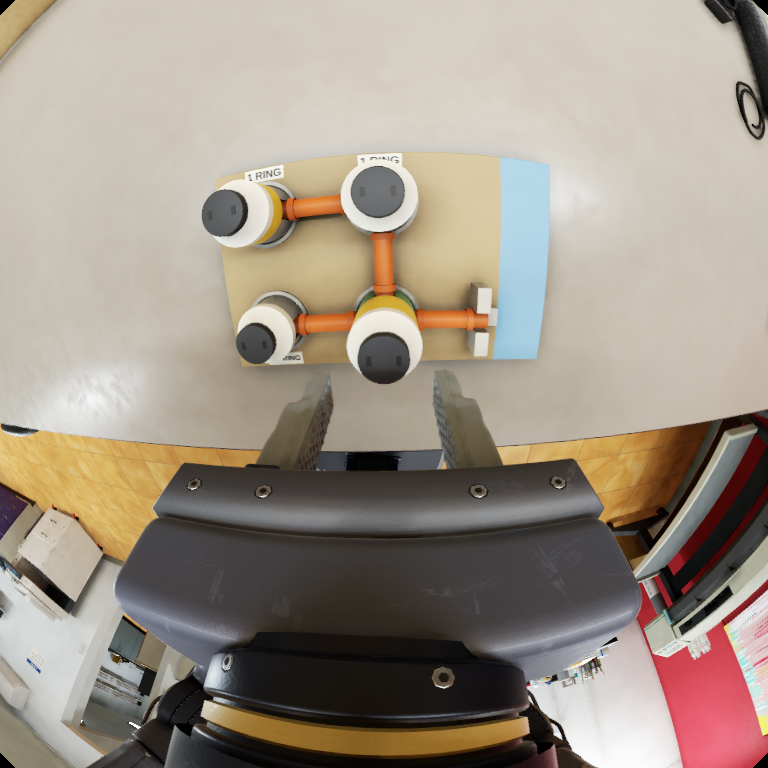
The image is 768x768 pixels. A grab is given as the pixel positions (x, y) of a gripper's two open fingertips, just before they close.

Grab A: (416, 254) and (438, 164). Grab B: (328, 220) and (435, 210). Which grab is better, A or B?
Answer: B

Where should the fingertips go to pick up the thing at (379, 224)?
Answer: [[331, 215], [429, 184]]

